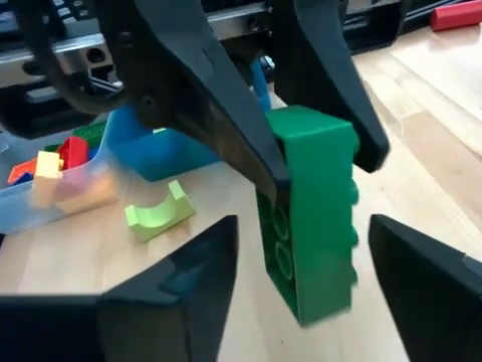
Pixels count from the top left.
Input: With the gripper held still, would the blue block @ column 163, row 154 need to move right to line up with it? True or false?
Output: true
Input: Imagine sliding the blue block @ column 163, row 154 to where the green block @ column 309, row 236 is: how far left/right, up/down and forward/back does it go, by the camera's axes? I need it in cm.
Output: 13.1 cm to the right / 4.5 cm down / 27.2 cm back
